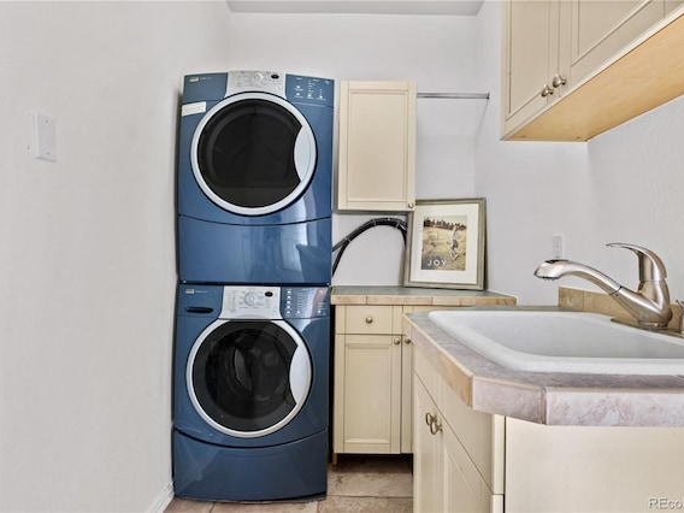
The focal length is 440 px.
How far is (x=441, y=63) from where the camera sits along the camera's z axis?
279 cm

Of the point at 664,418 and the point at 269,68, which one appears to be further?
the point at 269,68

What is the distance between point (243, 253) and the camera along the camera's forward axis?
1938mm

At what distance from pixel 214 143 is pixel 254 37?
1.22 meters

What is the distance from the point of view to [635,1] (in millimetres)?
818

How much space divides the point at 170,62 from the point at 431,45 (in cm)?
164

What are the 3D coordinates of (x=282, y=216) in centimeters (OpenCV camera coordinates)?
(-26, -18, 194)

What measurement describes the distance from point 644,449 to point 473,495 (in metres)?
0.29

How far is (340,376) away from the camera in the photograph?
2.15 m

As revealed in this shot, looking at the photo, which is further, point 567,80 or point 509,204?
point 509,204

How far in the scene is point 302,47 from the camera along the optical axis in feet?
9.13

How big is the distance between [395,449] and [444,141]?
183 cm

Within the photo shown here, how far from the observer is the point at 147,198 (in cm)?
171

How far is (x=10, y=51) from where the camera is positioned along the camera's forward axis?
1027 mm

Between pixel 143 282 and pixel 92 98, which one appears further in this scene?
pixel 143 282

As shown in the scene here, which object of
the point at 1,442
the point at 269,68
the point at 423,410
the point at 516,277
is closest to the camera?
the point at 1,442

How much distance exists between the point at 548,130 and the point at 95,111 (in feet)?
4.59

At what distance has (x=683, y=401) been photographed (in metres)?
0.61

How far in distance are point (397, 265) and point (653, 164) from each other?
1662 mm

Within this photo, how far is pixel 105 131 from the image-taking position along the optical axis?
4.62 ft

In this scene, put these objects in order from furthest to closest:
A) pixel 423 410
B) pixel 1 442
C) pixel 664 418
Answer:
pixel 423 410
pixel 1 442
pixel 664 418

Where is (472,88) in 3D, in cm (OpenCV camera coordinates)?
(82, -105, 279)

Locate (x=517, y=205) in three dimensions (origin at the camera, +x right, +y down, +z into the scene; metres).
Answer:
(0.82, -0.24, 2.08)
